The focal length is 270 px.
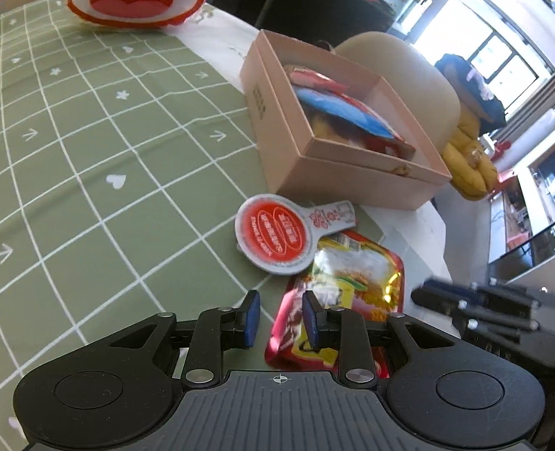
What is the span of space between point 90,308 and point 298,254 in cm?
13.8

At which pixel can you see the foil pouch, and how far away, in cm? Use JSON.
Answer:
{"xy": [347, 286], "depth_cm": 18.6}

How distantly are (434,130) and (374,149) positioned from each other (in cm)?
41.6

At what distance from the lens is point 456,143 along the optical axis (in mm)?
1669

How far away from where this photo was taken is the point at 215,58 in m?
0.301

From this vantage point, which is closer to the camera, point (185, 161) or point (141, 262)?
point (141, 262)

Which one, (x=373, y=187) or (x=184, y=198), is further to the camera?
(x=373, y=187)

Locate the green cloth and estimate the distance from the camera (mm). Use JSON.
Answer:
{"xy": [97, 155], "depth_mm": 170}

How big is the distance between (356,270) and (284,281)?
56 millimetres

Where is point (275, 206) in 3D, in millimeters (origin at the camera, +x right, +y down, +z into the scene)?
(-1, -14, 195)

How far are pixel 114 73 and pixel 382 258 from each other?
1.068ft

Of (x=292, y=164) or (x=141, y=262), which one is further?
(x=292, y=164)

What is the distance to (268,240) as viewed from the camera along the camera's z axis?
180 millimetres

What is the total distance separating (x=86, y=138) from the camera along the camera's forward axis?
0.173 metres

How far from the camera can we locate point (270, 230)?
184mm

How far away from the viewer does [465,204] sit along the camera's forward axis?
2.396 m

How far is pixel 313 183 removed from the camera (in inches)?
8.34

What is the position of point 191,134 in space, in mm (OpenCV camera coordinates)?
(-74, -80, 218)

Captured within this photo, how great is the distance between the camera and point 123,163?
17.7 centimetres
